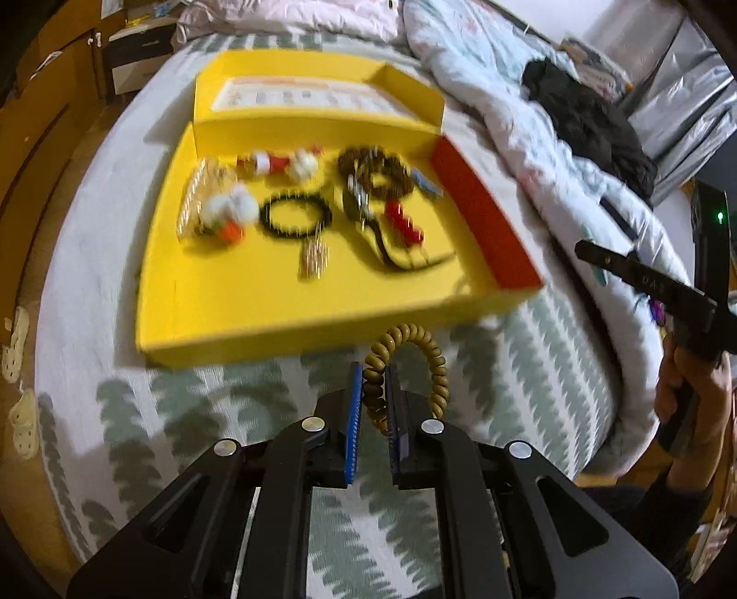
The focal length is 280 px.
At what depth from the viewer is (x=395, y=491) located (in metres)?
0.193

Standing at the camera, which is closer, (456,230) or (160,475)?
(160,475)

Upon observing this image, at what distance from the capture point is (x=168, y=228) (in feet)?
0.620

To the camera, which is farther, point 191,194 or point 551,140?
point 551,140

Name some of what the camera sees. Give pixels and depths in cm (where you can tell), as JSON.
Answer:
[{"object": "olive-gold spiral hair tie", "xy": [415, 360]}, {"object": "yellow box tray", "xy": [257, 300], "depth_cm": 21.6}, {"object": "black bead bracelet", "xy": [294, 215]}]

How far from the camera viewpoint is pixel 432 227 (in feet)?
1.001

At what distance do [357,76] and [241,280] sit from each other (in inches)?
19.10

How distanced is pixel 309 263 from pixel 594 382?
41.2cm

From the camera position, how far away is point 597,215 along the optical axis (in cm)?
35.8

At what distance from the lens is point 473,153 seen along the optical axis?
0.435 m

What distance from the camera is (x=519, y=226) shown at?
1.289ft

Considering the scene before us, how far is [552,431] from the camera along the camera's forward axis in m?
0.253

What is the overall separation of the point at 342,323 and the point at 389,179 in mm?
223

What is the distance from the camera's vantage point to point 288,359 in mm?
214

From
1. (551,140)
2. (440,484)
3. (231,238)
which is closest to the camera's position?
(440,484)

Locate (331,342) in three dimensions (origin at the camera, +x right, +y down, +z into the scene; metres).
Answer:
(-0.027, 0.030, 0.203)

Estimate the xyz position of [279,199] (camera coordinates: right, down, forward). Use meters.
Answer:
(-0.090, -0.100, 0.260)

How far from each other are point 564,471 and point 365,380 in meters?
0.321
